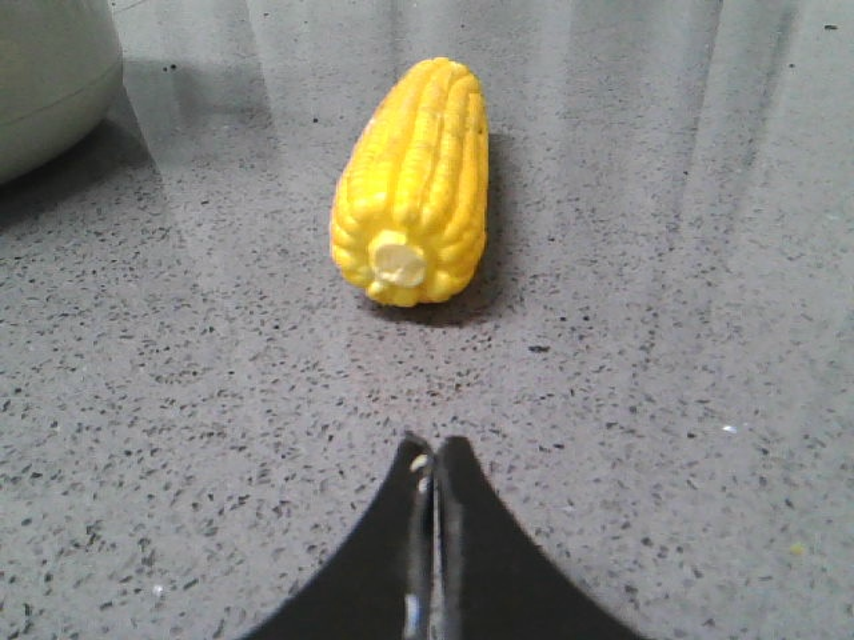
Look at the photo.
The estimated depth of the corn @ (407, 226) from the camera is 19.2 centimeters.
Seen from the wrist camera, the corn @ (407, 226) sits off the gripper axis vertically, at 2.6 centimeters up.
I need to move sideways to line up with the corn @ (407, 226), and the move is 0.7 centimeters left.
